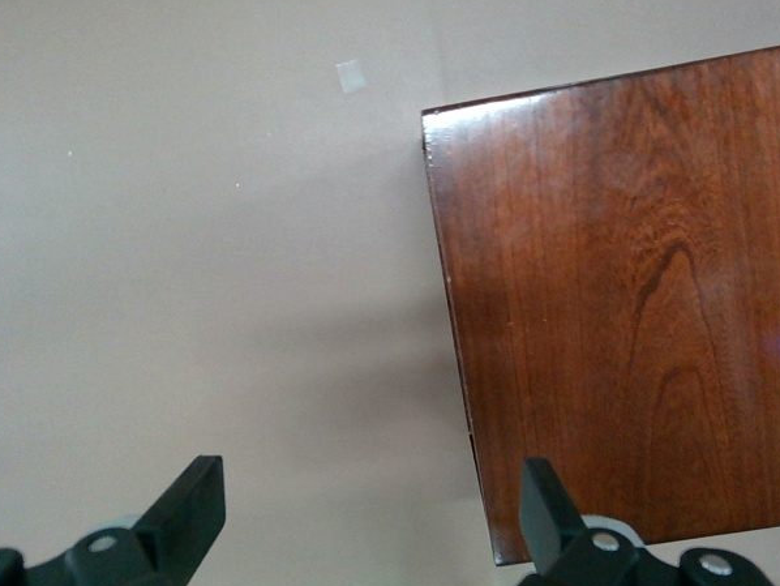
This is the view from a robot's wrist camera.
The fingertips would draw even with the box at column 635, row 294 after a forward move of 18.3 cm.
